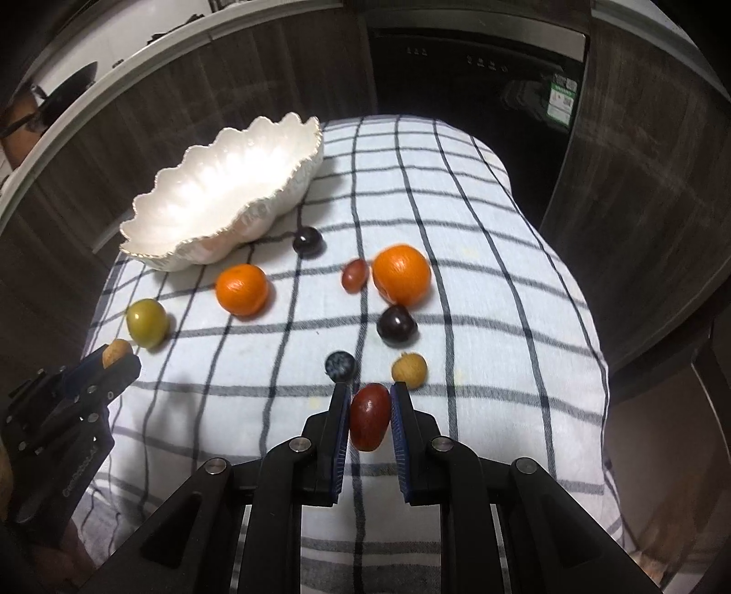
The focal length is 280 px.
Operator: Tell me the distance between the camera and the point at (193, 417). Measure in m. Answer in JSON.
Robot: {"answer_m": 0.182}
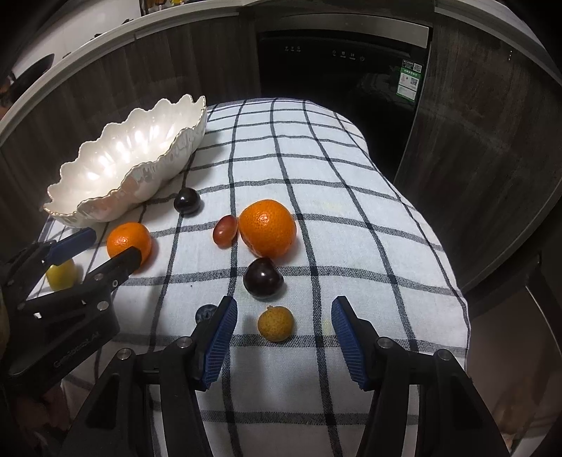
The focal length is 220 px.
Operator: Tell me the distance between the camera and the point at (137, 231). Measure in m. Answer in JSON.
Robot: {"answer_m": 0.159}
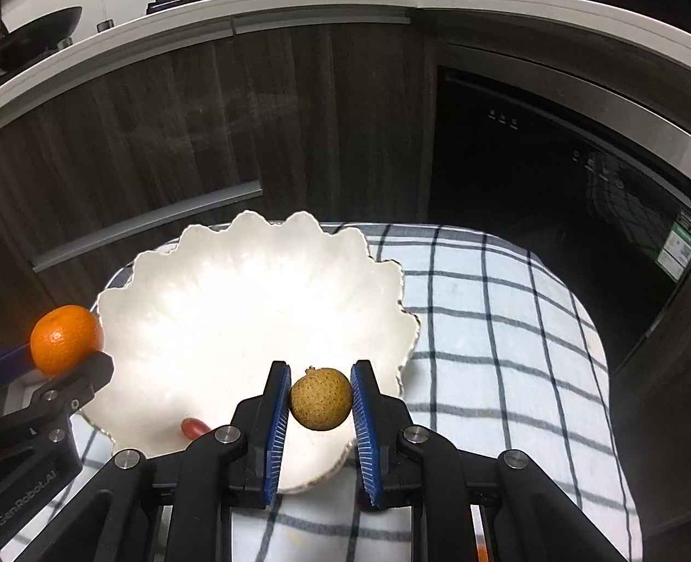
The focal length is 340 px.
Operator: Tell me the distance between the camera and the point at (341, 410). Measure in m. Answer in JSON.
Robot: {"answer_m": 0.101}
